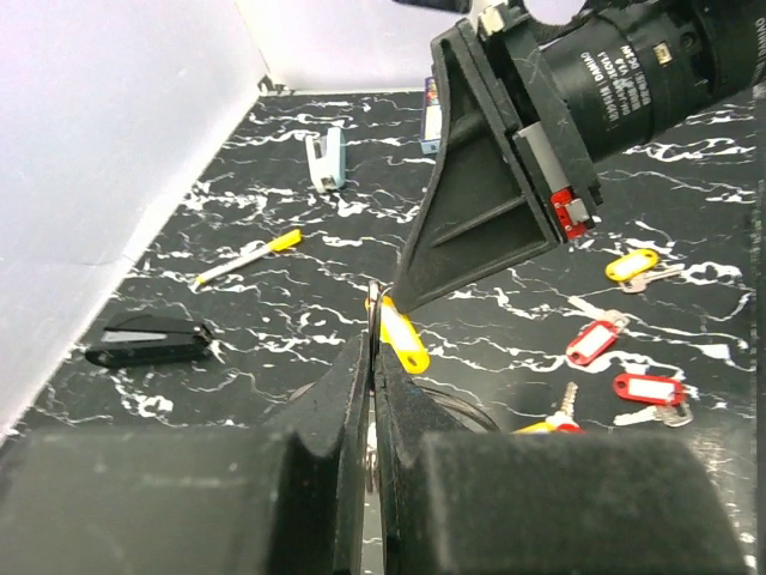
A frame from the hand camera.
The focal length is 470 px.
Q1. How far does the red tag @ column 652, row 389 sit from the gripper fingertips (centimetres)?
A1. My estimate: 30.9 centimetres.

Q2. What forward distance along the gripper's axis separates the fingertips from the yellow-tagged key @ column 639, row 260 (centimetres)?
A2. About 21.6 centimetres, forward only.

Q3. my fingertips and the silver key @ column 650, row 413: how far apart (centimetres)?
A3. 30.6 centimetres in a straight line.

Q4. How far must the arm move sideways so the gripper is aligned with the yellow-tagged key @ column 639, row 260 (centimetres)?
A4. About 24.3 centimetres to the right, I think.

